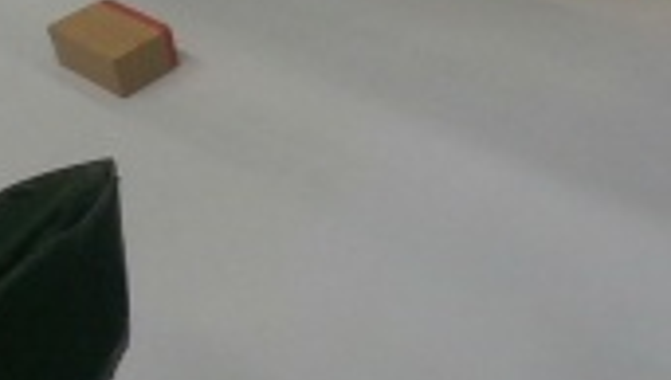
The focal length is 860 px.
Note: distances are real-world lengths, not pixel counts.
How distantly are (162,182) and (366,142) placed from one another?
0.191 feet

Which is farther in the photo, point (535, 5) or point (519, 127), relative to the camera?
point (535, 5)

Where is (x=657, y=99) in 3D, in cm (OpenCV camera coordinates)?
(9.7, -2.7, 25.0)

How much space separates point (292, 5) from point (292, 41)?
0.080 ft

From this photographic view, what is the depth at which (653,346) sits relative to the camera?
0.184 meters

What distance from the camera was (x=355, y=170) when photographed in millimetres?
238

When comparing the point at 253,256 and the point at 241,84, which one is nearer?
the point at 253,256

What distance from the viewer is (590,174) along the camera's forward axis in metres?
0.228

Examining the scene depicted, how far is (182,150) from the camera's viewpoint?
25.2cm

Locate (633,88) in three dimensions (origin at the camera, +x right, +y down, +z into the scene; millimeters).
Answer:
(92, -31, 254)

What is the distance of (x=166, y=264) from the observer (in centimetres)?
21.8

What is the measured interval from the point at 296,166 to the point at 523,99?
0.072 meters

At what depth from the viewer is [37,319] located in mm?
74

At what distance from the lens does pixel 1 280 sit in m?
0.071

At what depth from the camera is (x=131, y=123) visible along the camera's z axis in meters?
0.265

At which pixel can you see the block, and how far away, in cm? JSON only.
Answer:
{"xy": [111, 45], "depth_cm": 27.2}

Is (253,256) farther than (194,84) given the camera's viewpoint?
No

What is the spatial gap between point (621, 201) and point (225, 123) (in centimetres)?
11.8
